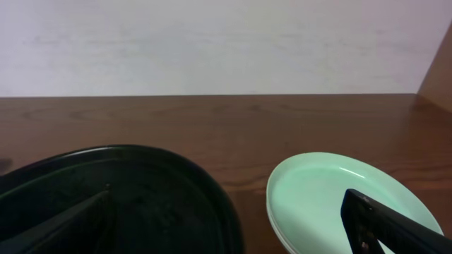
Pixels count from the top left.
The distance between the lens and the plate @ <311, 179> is 30.8 cm.
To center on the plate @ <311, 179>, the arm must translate right.
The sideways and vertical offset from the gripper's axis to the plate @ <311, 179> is 11.7 cm to the right and 12.2 cm down.
